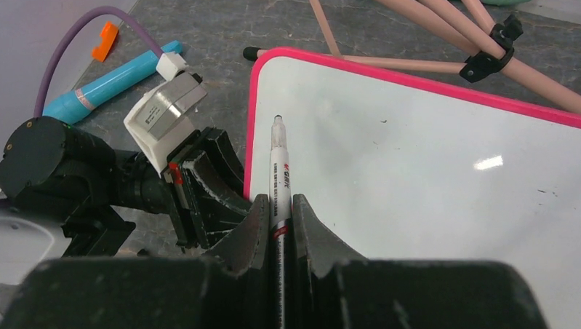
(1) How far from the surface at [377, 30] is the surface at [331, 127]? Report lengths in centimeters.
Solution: about 32.2cm
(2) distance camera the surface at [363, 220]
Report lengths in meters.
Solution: about 0.246m
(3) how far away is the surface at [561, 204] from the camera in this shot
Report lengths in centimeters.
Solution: about 18.7cm
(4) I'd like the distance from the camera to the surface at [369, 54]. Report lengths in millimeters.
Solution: about 459mm
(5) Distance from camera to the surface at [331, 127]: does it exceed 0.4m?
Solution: no
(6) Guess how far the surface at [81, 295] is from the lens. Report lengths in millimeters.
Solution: about 30mm
